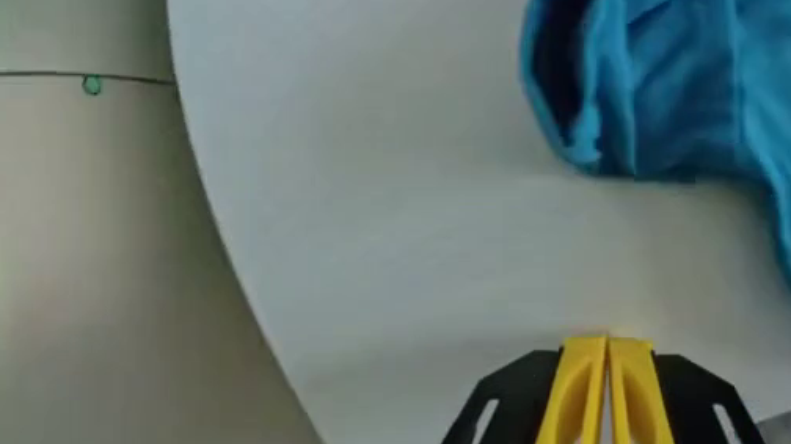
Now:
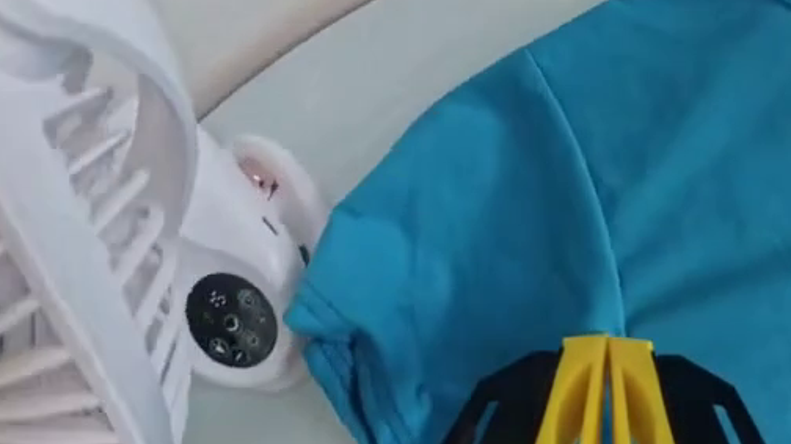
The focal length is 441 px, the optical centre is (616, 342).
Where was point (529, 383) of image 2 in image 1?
on the gripper
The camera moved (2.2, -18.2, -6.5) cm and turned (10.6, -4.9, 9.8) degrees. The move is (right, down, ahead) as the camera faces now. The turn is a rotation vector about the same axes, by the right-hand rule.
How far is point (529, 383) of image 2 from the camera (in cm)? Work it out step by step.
In image 1: it moves with the camera, so can't triangulate
Depth ~ 10.2 cm
